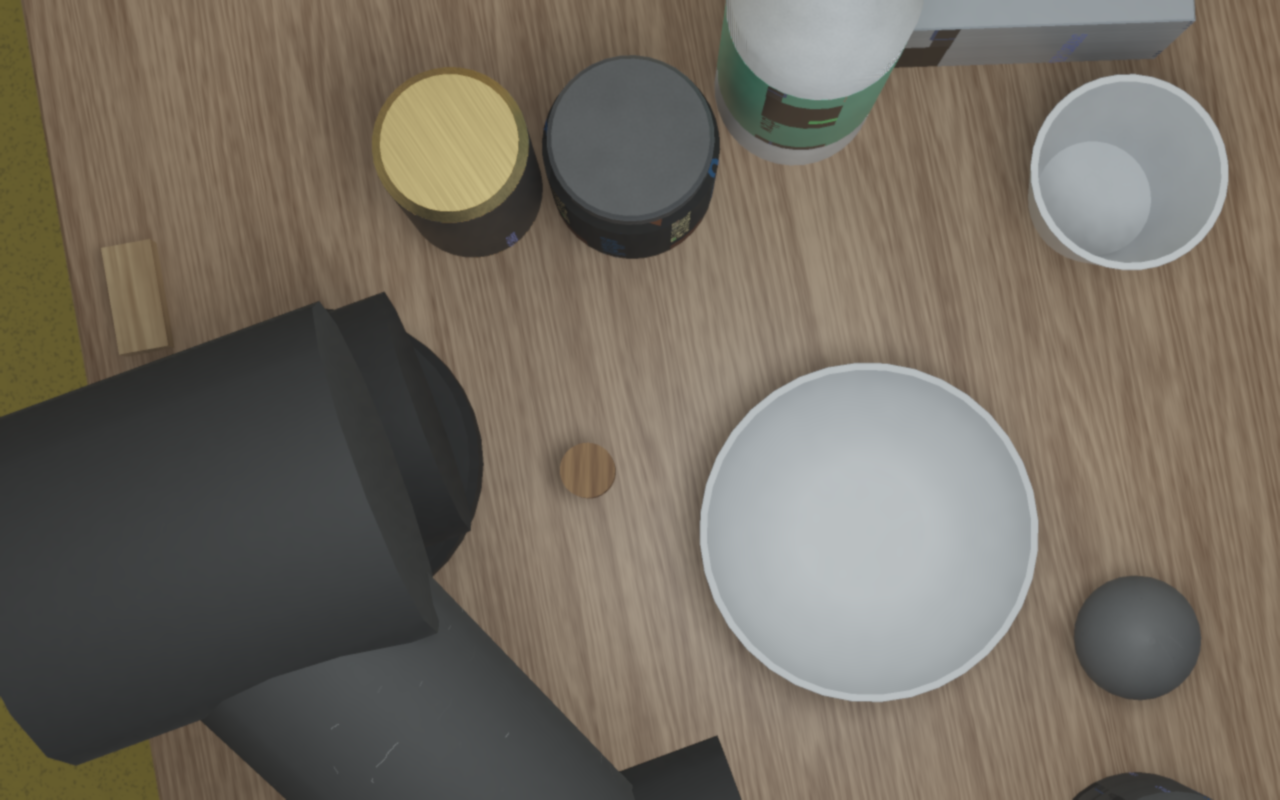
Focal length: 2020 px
**Question:** Distance from the bowl located at column 869, row 532 to the cylinder located at column 587, row 470?
**Answer:** 13.8 cm or so.

**Question:** I want the one farther from the camera, point column 67, row 304 or the cup located at column 1127, row 174.
**Answer:** Point column 67, row 304 is deeper.

**Question:** What's the camera's distance to the cylinder located at column 587, row 470?
**Answer:** I'd say 93.0 cm.

**Question:** Give an estimate of the distance between the can located at column 459, row 161 and point column 347, row 658.
**Answer:** roughly 29.9 cm

**Question:** Measure point column 67, row 304 to the cup located at column 1127, row 174, straight line.
**Answer:** It's about 99.0 cm.

**Question:** Looking at this photo, what's the depth of the can located at column 459, row 161?
**Answer:** Roughly 84.6 cm from the viewpoint.

**Question:** From where this photo was taken, how far away is point column 347, row 658?
**Answer:** Approximately 60.6 cm.

**Question:** Is the bowl located at column 869, row 532 at less than 200 cm from the camera? Return a boolean.
**Answer:** true

